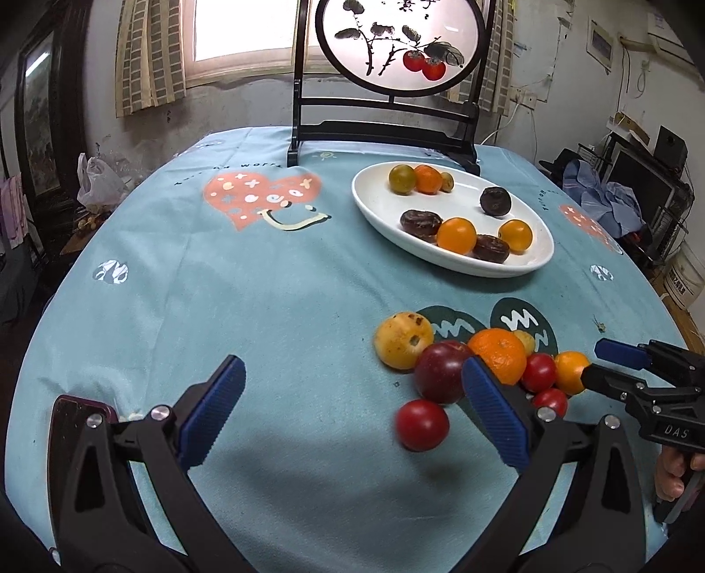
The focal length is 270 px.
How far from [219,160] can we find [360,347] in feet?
1.355

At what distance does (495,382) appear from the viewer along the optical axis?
8.5cm

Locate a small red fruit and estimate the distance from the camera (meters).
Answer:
(422, 424), 0.124 meters

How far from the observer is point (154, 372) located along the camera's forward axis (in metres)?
0.143

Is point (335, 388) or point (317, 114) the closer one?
point (335, 388)

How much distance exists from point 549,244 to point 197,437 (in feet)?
1.143

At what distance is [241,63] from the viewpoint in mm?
766

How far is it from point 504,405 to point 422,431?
0.211 feet

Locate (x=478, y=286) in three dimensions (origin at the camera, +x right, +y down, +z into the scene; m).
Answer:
(0.119, 0.007, 0.237)

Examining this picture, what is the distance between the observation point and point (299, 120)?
41.4cm

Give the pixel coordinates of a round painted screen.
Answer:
(399, 44)

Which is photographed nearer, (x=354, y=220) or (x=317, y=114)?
(x=354, y=220)

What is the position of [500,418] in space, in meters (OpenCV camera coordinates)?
(0.050, 0.047, 0.072)

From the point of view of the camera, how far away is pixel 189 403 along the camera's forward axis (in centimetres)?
7.0

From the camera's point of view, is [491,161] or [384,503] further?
[491,161]

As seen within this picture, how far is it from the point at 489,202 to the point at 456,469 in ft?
1.039

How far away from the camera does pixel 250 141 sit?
502 millimetres

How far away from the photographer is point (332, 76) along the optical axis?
841 millimetres

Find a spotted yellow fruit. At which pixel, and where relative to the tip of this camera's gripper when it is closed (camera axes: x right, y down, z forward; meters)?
(403, 340), offset (0.031, 0.002, 0.028)

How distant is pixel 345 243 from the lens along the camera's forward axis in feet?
0.856
